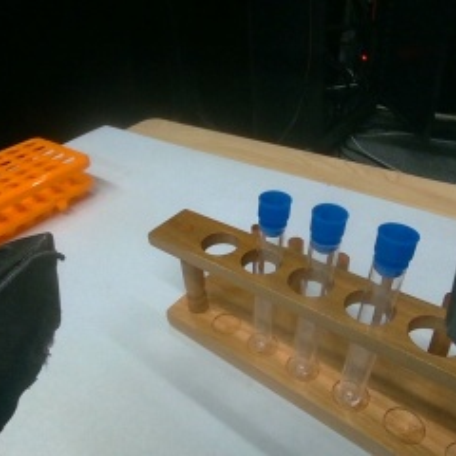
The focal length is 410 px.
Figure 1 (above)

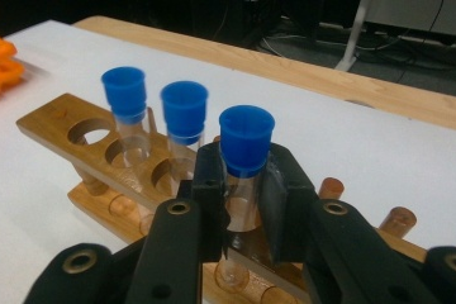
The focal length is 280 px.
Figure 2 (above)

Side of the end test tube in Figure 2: left.
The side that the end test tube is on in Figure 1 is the right.
